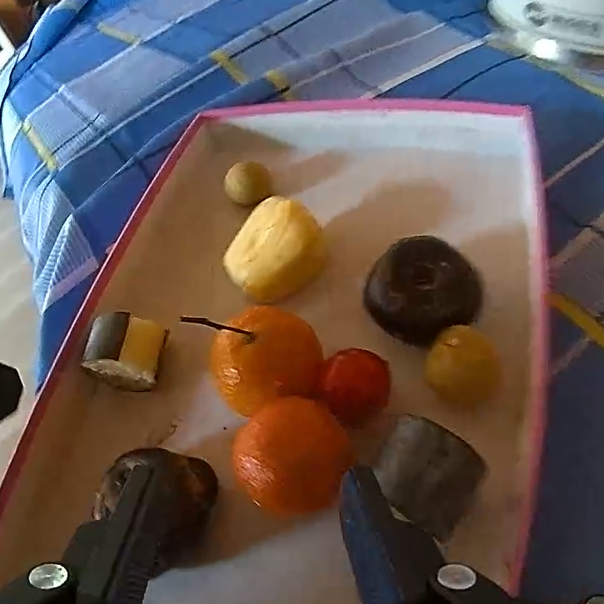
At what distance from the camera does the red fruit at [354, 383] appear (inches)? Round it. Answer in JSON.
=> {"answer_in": 7}
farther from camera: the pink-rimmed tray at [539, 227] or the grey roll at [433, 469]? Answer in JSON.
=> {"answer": "pink-rimmed tray"}
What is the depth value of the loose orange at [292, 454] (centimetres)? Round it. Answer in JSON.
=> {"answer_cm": 15}
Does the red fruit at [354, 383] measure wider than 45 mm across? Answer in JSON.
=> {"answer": false}
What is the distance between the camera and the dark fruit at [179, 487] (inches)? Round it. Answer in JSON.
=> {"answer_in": 7}
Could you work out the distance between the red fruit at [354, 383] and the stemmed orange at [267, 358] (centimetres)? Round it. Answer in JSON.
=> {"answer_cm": 3}
